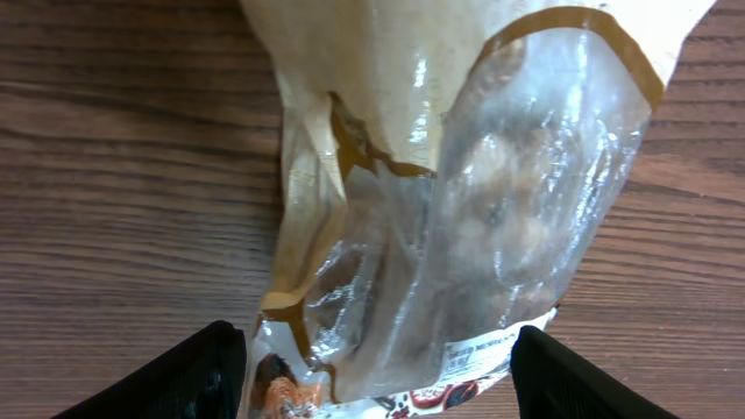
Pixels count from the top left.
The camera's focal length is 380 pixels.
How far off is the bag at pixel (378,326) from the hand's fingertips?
1.3 cm
